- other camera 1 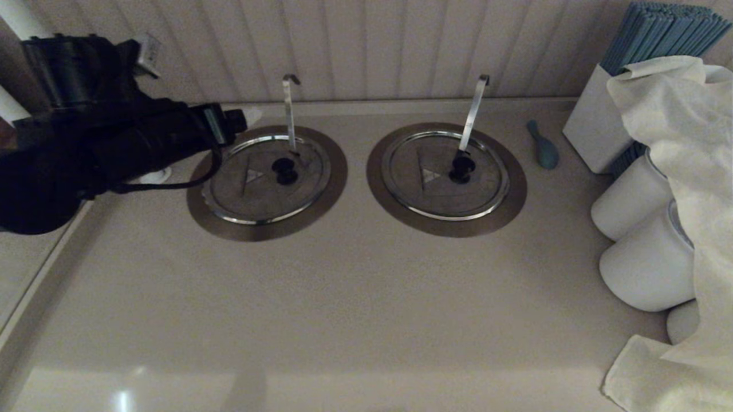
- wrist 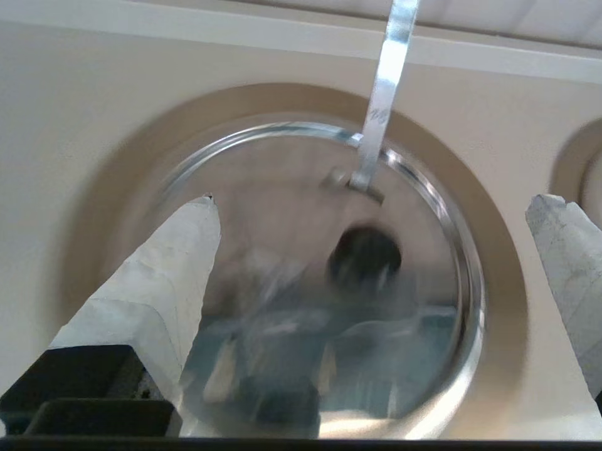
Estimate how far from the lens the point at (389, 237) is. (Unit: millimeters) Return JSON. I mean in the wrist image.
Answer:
{"result_mm": 292}
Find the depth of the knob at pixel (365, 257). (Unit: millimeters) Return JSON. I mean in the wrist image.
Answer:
{"result_mm": 284}
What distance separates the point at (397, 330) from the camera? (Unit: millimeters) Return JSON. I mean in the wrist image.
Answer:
{"result_mm": 266}
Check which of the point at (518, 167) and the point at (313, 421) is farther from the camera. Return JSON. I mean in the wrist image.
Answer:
{"result": "point at (518, 167)"}
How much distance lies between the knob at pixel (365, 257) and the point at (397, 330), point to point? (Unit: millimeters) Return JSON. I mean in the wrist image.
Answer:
{"result_mm": 54}
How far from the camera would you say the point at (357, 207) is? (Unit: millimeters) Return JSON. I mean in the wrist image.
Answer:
{"result_mm": 298}
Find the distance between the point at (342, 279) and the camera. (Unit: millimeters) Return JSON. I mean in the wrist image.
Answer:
{"result_mm": 276}
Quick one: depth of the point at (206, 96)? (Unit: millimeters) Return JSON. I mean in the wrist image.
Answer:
{"result_mm": 316}
